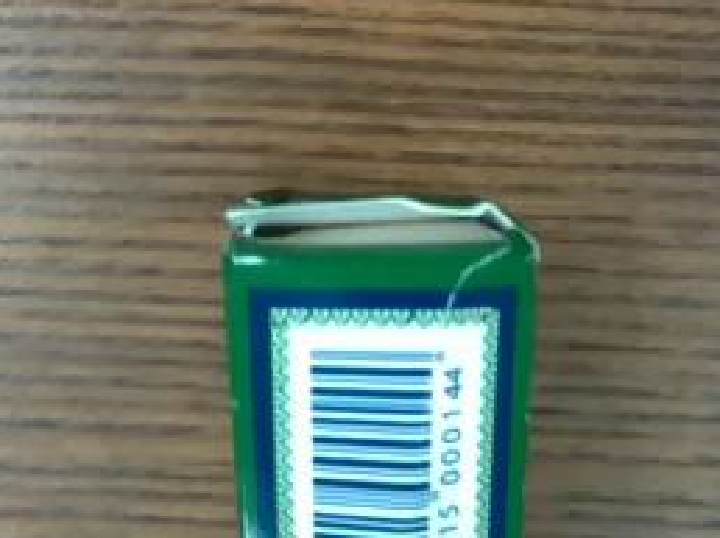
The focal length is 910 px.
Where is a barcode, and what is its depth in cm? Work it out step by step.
Position in the image: (369, 383)
Edges: (313, 494), (433, 494)
Size in pixels = 433 − 313 = 120 px
Real size ≈ 1.1 cm
Distance = focal length × real size / size in pixels = 910 × 1.1 / 120 = 8.3 cm
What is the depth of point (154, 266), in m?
0.102
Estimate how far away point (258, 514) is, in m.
0.081
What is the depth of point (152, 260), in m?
0.102
